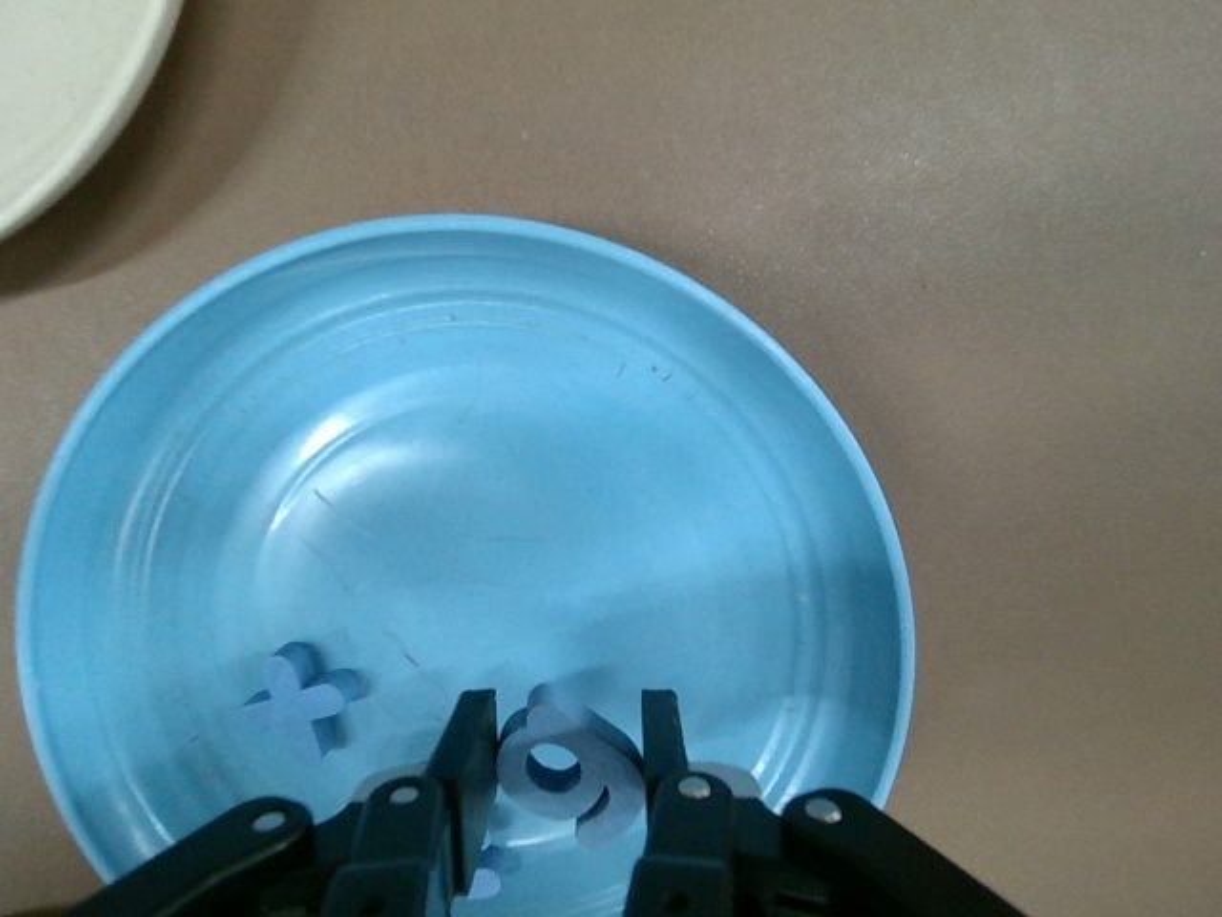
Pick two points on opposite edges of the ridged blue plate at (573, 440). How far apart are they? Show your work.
Actual span ≈ 19.1 cm
Edge pixels: (20, 572), (881, 489)
Span in pixels = √((881 - 20)² + (572 - 489)²) = 865 px
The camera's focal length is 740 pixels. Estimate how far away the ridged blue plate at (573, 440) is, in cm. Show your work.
Depth = focal length × actual span / span in pixels = 740 × 19.1 / 865 = 16.3 cm
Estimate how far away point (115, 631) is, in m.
0.176
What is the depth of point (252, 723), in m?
0.185
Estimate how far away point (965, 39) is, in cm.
16.7
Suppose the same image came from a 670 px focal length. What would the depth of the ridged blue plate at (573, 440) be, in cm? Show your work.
Depth = focal length × actual span / span in pixels = 670 × 19.1 / 865 = 14.8 cm
